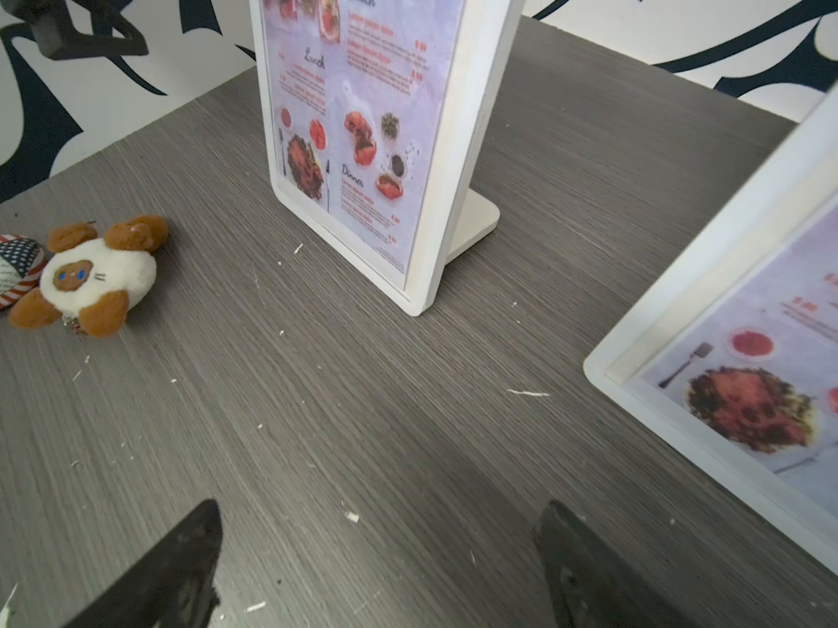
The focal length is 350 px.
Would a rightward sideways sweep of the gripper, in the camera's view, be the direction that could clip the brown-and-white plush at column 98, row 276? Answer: no
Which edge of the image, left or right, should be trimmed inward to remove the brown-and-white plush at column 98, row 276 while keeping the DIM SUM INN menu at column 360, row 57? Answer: left
